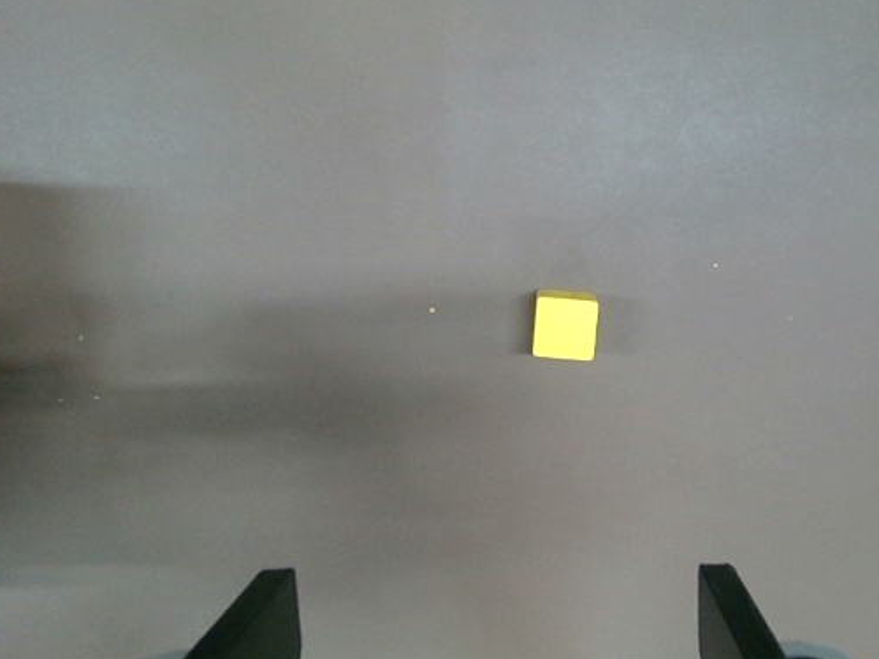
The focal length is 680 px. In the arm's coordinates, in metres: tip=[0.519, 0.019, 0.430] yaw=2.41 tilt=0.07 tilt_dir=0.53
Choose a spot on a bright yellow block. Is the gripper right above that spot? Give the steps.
Bright yellow block: pixel (565, 336)
Going straight down, the gripper lands at: (536, 316)
Offset right in the picture ≈ 0.023 m
Offset up in the picture ≈ -0.016 m
Picture right, in the arm's axes = (cos(yaw), sin(yaw)) = (cos(2.41), sin(2.41)) = (-0.744, 0.668)
Picture up, in the arm's axes = (-sin(yaw), cos(yaw)) = (-0.668, -0.744)
Move = offset right × picture right + offset up × picture up = 0.023 × (-0.744, 0.668) + (-0.016) × (-0.668, -0.744) = (-0.006, 0.027) m
Target = tip + move = (0.519, 0.019) + (-0.006, 0.027) = (0.513, 0.046) m
Distance to move = √((-0.006)² + 0.027²) = 0.028 m
Lined up (within 0.02 m)? 0.028 ≥ 0.02, so no
